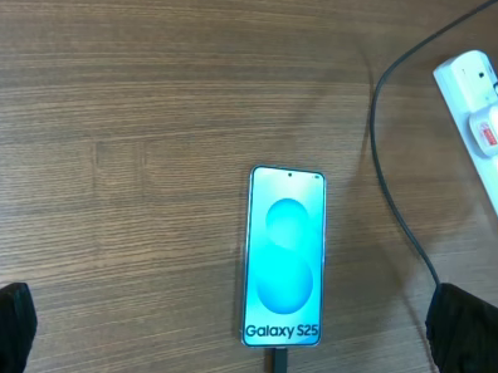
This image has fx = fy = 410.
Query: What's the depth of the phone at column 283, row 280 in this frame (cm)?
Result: 33.7
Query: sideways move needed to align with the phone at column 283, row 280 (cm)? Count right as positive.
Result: 3.9
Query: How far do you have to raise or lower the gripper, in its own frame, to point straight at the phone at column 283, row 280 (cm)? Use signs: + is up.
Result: -16.5
